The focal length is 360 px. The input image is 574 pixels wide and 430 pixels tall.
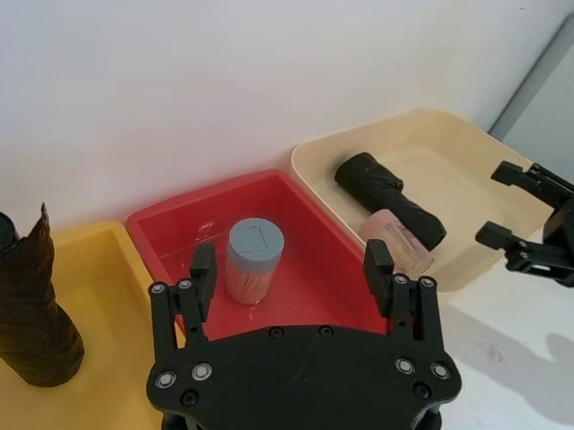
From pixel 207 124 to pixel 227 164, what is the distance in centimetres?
6.1

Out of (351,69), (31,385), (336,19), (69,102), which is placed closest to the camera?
(69,102)

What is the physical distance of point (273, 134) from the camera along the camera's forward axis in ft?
1.32

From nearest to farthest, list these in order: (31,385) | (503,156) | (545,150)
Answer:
1. (31,385)
2. (503,156)
3. (545,150)

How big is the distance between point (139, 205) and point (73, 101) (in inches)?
4.82

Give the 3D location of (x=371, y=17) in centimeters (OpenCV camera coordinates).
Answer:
(9.0, -21.5, 37.4)

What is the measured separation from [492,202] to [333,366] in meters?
0.56

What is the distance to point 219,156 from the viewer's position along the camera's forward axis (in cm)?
37.4

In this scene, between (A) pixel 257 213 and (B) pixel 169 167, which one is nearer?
(B) pixel 169 167

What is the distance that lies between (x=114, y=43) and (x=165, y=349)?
8.84 inches

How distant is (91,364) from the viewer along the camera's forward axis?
0.30 meters

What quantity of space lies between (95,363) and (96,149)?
18.0 cm

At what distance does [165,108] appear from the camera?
0.986 feet

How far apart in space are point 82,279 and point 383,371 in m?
0.33

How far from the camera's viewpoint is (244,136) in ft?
1.24

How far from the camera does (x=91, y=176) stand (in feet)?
0.98

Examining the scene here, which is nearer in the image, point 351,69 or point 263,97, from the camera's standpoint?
point 263,97

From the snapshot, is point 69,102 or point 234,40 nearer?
point 69,102

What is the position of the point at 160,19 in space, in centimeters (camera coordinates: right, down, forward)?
(-9.2, -14.4, 25.2)

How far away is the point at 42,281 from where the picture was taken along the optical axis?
0.21 meters

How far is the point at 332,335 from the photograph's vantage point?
10.8 cm

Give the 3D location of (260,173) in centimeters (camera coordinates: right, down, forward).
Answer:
(-3.1, -5.2, 40.3)

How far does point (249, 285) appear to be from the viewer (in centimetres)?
33.2
